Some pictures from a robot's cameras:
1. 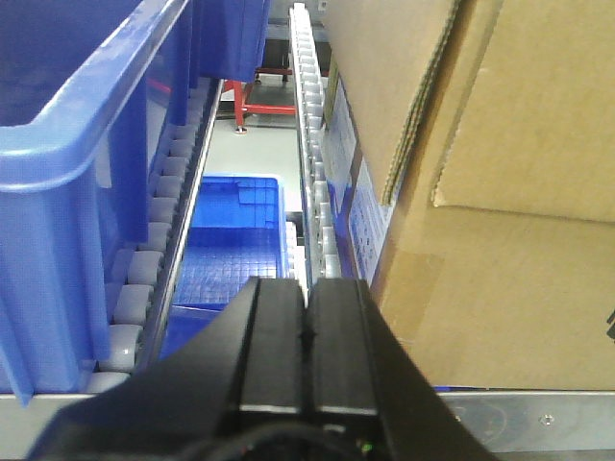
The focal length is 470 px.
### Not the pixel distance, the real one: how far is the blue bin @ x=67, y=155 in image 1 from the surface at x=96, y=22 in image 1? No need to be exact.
0.37 m

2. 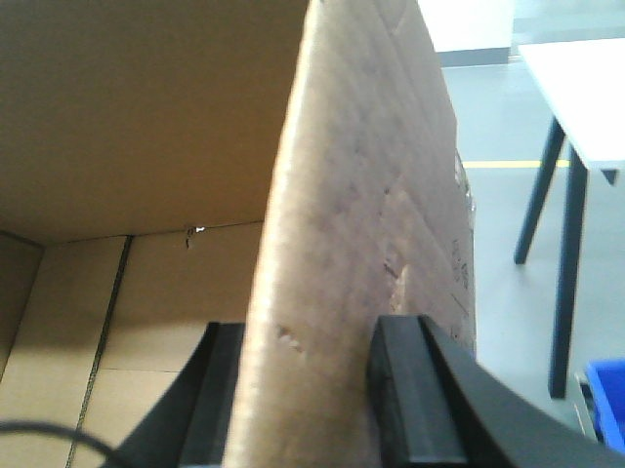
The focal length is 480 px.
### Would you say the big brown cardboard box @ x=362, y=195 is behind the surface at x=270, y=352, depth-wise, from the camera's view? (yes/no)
yes

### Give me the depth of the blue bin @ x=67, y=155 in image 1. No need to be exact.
0.18 m

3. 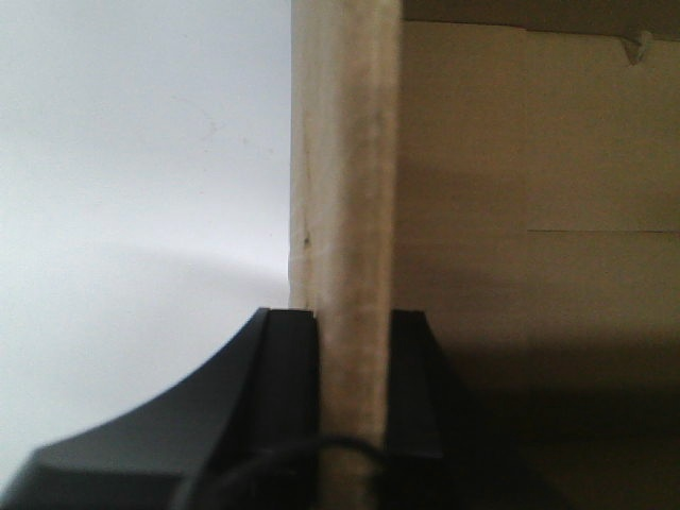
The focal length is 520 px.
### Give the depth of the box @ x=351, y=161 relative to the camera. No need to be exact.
0.07 m

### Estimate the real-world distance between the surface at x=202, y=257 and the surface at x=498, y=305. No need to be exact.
0.21 m

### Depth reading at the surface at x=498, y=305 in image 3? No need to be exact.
0.32 m

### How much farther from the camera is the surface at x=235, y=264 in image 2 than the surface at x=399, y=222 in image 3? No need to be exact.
0.07 m

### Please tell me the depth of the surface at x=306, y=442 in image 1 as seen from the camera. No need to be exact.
0.07 m

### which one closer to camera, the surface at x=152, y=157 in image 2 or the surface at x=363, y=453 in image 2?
the surface at x=363, y=453 in image 2

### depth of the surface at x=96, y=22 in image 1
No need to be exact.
0.49 m

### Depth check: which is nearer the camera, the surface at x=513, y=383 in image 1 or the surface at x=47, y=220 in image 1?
the surface at x=47, y=220 in image 1

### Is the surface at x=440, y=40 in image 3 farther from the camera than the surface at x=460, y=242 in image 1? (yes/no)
yes

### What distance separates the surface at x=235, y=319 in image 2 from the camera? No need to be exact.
0.40 m

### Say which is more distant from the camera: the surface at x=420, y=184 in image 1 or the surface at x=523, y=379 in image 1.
the surface at x=523, y=379 in image 1

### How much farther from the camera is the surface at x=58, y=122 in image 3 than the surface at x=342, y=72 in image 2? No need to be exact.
0.28 m

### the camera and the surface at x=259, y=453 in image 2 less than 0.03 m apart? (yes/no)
no

